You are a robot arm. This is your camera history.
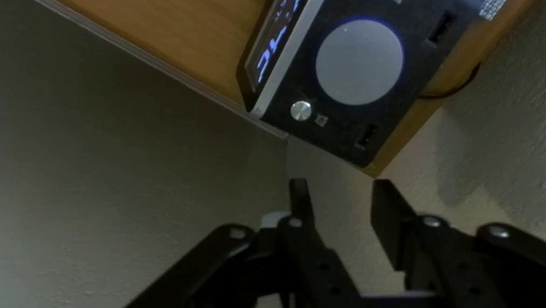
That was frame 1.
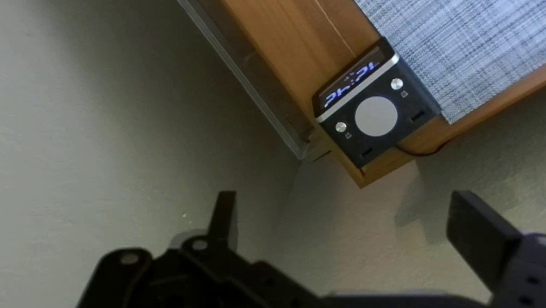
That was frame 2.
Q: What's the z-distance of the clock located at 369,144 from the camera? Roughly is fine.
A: 391 mm.
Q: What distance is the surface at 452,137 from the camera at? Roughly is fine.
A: 438 mm.
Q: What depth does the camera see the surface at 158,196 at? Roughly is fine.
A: 557 mm.
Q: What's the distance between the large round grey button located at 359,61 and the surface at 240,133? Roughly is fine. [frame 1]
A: 565 mm.
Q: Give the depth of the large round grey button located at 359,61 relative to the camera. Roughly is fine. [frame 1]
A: 179 mm.
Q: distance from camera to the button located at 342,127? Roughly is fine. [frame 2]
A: 389 mm.
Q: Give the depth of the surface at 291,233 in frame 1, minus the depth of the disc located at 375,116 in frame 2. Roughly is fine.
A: -256 mm.
